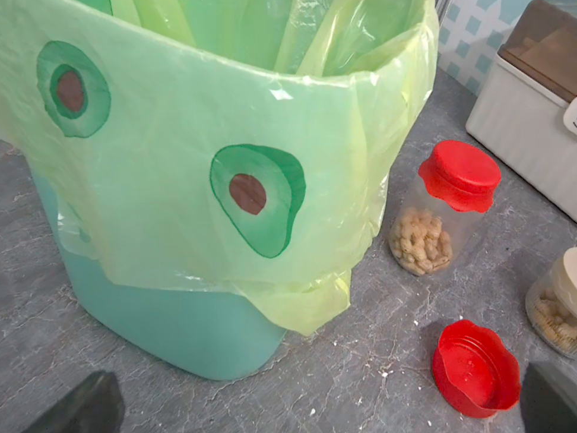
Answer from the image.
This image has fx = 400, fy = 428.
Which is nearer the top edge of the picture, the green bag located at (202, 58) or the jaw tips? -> The green bag located at (202, 58)
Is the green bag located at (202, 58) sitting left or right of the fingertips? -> Left
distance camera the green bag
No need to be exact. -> 5 inches
